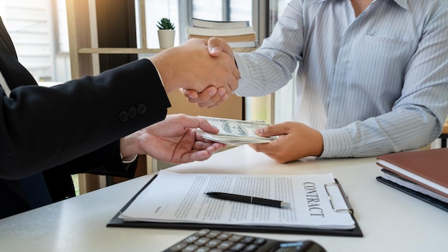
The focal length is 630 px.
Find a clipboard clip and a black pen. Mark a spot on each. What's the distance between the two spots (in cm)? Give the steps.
Clipboard clip: pixel (342, 194), depth ≈ 87.2 cm
Black pen: pixel (249, 200), depth ≈ 84.0 cm
Difference in the image plane ≈ 13.0 cm
Depth difference = 87.2 - 84.0 = 3.2 cm
Straight-line distance = √(difference in the image plane² + depth difference²) = √(13.0² + 3.2²) = 13.4 cm
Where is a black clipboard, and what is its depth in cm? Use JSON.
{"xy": [231, 228], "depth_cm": 76.5}
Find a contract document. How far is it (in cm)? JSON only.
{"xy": [207, 209], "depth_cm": 81.9}
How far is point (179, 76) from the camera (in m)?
0.963
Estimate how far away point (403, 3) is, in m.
1.287
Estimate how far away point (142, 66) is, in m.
0.848
